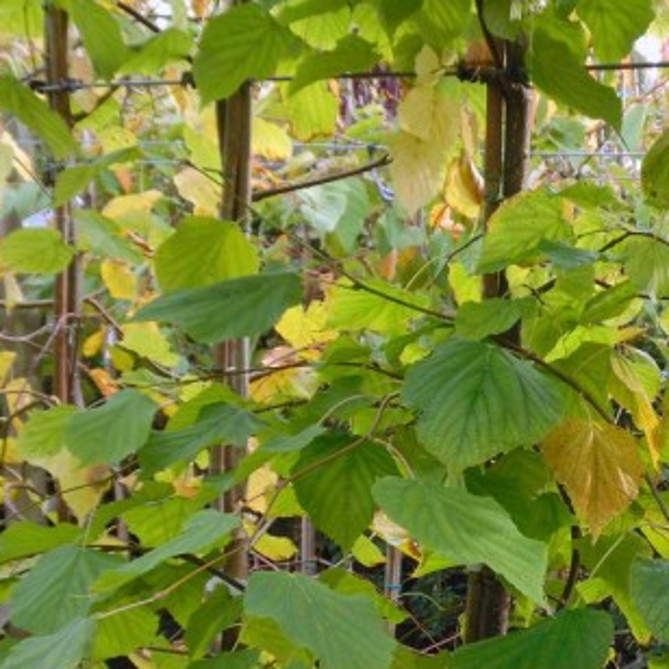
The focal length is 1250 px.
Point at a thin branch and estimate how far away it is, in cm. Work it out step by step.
Position in the image: (320, 181)
Edges: (250, 198), (389, 161)
Size in the image = sqrt((389 - 250)^2 + (198 - 161)^2) = 144 px
True size: about 20.1 cm
Distance from the camera = focal length * true size / size in the image = 1250 * 20.1 / 144 = 174.5 cm
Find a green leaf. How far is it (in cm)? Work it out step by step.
Position in the image: (465, 531)
Edges: (379, 483), (544, 572)
Size in the image = sqrt((544 - 379)^2 + (572 - 483)^2) = 187 px
True size: about 16.5 cm
Distance from the camera = focal length * true size / size in the image = 1250 * 16.5 / 187 = 110.3 cm
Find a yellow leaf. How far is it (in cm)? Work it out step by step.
Position in the image: (594, 468)
Edges: (570, 418), (617, 515)
Size in the image = sqrt((617 - 570)^2 + (515 - 418)^2) = 108 px
True size: about 11.0 cm
Distance from the camera = focal length * true size / size in the image = 1250 * 11.0 / 108 = 127.3 cm
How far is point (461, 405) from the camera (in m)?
1.148
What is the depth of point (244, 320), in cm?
129.3
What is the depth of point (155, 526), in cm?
145.9
